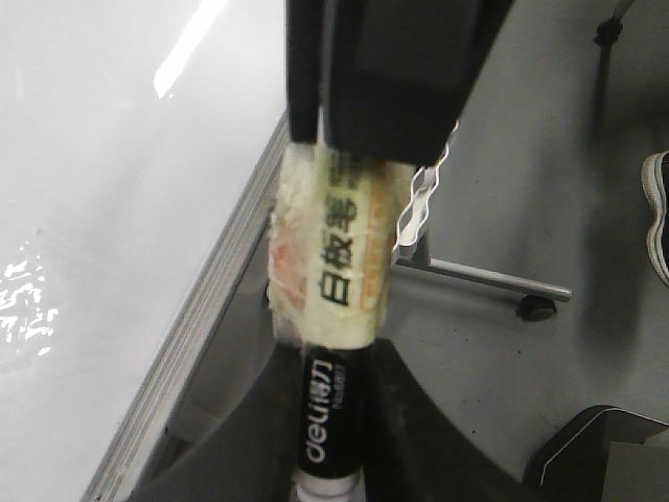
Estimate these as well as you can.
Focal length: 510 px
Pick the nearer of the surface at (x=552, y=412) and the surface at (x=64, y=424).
The nearer one is the surface at (x=64, y=424).
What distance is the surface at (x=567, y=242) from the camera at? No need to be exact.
121 cm or so.
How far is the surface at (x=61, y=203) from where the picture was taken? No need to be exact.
I'd estimate 22 cm.
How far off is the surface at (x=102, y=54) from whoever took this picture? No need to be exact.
Roughly 23 cm from the viewpoint.
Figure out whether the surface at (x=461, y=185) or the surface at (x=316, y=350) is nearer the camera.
The surface at (x=316, y=350), by the look of it.
